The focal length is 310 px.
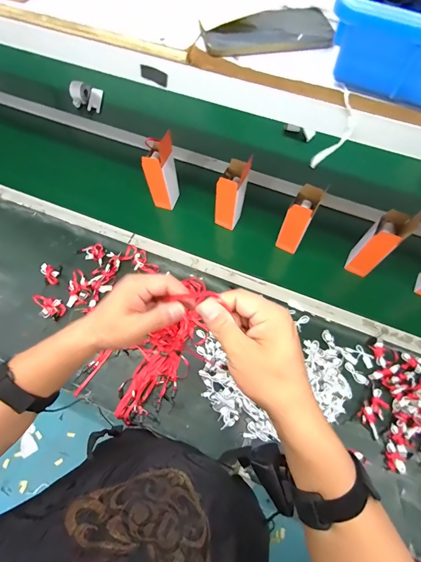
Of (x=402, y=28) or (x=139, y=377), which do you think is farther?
(x=139, y=377)

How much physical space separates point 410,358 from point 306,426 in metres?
0.622

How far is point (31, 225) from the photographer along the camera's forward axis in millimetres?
938

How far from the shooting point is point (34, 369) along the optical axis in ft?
1.155

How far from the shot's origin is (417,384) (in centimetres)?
73.1

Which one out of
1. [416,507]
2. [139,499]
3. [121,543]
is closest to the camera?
[121,543]

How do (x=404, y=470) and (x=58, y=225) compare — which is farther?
(x=58, y=225)

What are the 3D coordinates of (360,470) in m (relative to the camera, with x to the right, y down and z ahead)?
(0.133, 0.168, 0.279)

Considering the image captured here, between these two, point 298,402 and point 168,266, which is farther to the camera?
point 168,266

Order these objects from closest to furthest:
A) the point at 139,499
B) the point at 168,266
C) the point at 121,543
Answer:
the point at 121,543 → the point at 139,499 → the point at 168,266

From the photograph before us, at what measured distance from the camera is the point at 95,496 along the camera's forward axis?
0.313 meters

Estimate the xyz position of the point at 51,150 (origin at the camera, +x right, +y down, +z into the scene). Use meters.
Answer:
(-0.628, -0.519, 1.245)

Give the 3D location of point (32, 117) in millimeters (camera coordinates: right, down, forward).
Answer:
(-687, -631, 1210)

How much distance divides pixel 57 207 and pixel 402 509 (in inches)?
45.40

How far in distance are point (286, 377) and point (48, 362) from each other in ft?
0.864

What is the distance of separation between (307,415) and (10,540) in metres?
0.255

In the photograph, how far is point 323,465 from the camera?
10.84 inches

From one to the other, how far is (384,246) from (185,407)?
0.583 metres

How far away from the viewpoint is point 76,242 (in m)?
0.913

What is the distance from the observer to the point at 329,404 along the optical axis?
0.706 m

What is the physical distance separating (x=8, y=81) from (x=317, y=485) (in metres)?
1.968

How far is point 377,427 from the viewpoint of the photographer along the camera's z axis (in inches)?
27.96

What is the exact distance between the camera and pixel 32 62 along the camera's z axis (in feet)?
4.465
